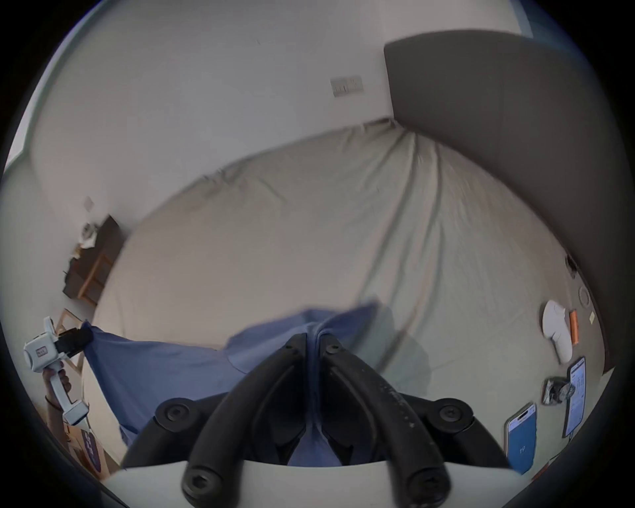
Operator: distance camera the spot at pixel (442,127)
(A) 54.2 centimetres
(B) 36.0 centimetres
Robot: A
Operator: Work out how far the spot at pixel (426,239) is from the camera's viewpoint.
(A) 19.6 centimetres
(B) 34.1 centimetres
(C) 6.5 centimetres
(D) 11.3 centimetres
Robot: B
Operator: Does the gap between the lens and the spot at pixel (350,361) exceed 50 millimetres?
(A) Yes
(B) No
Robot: A
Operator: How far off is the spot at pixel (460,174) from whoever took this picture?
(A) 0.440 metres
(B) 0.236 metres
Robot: A
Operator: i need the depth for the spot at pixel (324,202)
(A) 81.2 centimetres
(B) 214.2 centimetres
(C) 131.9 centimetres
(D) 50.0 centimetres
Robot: D
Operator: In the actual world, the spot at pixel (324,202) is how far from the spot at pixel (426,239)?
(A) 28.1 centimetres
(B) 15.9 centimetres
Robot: A
